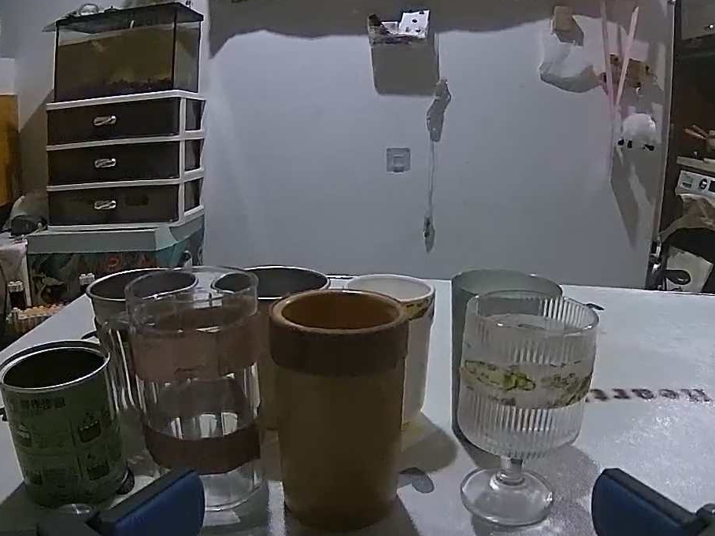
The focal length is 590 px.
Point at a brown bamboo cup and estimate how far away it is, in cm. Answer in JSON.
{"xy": [340, 345], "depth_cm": 27.9}
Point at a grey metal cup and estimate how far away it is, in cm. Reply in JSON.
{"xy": [527, 282], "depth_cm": 41.4}
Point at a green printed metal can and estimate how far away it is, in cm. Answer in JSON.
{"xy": [55, 395], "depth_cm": 28.9}
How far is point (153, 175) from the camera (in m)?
1.126
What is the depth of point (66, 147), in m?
1.083
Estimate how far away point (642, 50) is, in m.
1.228
